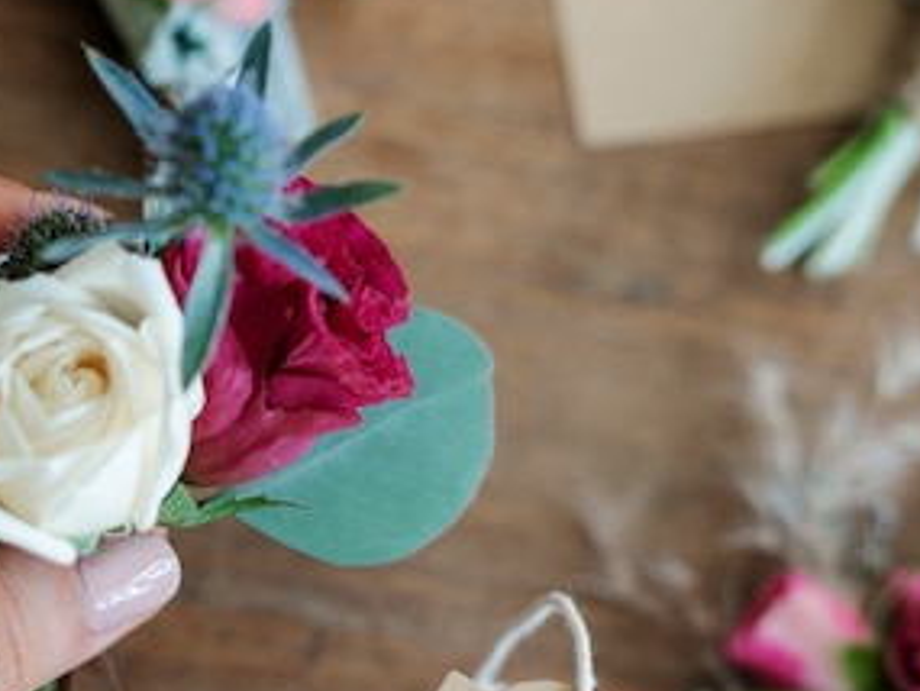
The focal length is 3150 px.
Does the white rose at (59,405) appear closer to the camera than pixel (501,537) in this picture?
yes

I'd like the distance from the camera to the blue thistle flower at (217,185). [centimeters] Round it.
About 36 cm from the camera.

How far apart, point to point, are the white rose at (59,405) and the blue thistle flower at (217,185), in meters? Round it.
Best guess: 0.03 m.

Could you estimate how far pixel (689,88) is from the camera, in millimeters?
Around 578 mm.

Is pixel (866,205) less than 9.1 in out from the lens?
no

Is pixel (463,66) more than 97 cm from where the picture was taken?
no

